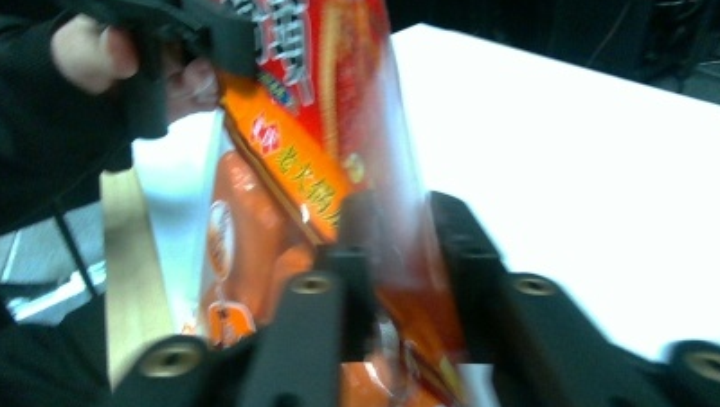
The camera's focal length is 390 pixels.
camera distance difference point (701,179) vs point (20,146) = 0.06 m
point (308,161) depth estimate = 0.12 m
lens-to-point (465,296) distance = 0.08 m
